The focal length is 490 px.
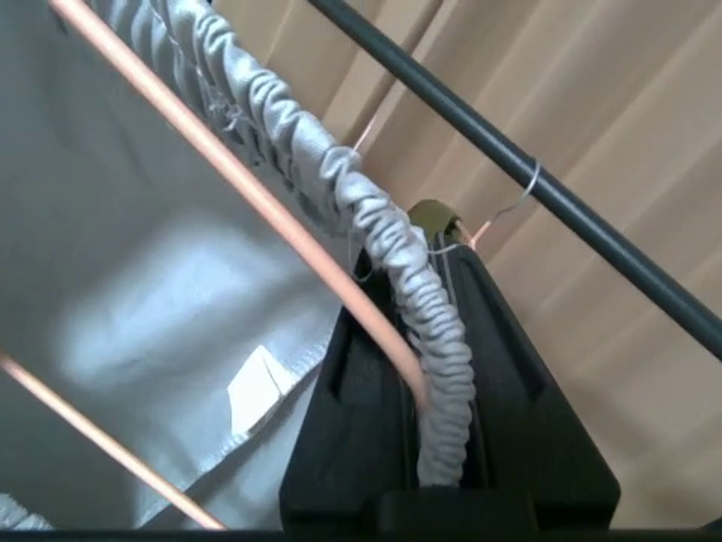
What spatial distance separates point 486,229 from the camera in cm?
63.1

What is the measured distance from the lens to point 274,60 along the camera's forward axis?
723 millimetres

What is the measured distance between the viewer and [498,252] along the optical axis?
651 millimetres

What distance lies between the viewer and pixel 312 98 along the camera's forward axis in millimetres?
714
